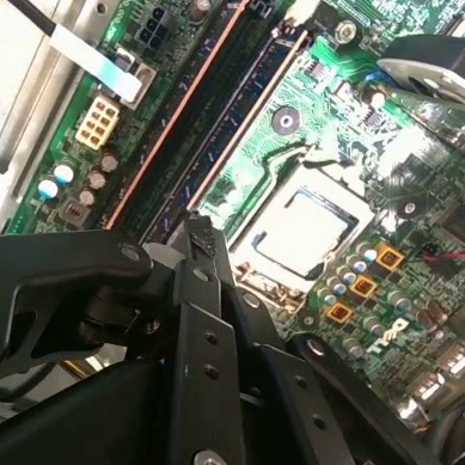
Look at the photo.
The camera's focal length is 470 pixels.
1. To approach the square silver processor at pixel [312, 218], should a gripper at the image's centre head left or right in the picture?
right
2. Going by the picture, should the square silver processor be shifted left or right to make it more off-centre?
right
